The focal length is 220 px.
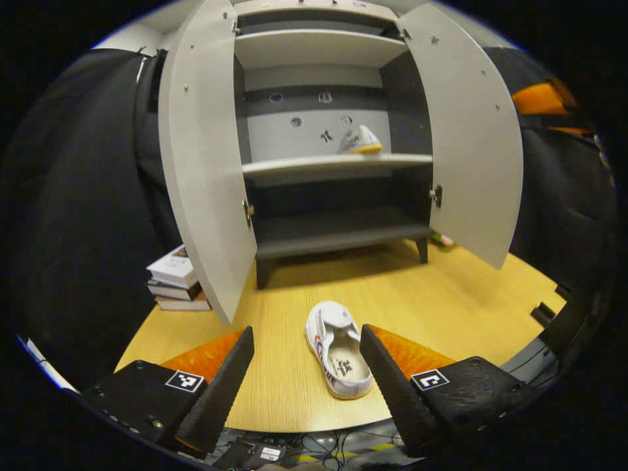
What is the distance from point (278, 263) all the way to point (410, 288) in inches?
14.73

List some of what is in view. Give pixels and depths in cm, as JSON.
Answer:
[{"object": "wooden floor", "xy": [454, 309], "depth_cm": 35.4}, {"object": "shoe cabinet", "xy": [320, 163], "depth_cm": 41.4}]

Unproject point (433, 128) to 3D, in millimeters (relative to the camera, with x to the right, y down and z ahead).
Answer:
(290, -296, 397)

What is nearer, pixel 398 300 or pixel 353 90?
pixel 398 300

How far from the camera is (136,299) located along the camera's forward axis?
1.999ft

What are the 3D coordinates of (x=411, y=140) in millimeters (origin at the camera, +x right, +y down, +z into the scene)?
(289, -320, 528)

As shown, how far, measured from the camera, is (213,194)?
0.830 feet

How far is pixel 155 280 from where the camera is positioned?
0.448m

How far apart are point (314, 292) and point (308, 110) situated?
62.5 cm

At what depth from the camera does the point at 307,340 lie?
0.346m

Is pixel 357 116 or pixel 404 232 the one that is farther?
pixel 357 116

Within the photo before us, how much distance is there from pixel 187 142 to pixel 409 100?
1.961 ft

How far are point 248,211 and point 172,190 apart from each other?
0.247m

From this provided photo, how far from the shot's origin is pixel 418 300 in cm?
40.3

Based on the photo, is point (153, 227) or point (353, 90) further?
point (153, 227)

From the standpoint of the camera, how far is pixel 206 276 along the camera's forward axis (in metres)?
0.215

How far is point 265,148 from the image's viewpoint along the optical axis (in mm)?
627

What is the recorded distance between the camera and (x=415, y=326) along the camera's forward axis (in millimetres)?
338
